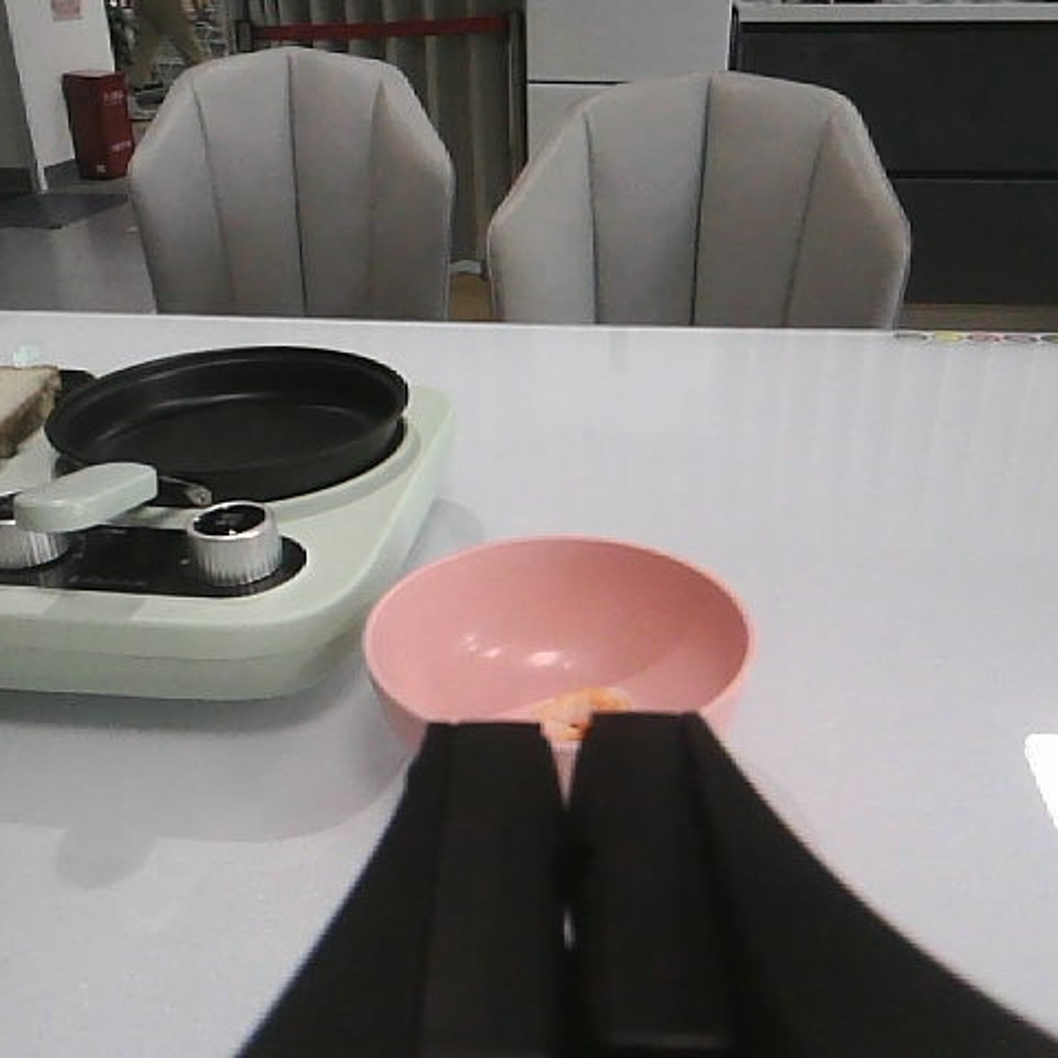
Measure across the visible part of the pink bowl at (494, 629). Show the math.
Physical size ≈ 13.0 cm
Edge pixels: (364, 645), (749, 629)
Size in pixels = √((749 - 364)² + (645 - 629)²) = 385 px
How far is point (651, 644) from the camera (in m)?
0.415
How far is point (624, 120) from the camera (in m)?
1.297
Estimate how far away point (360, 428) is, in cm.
54.8
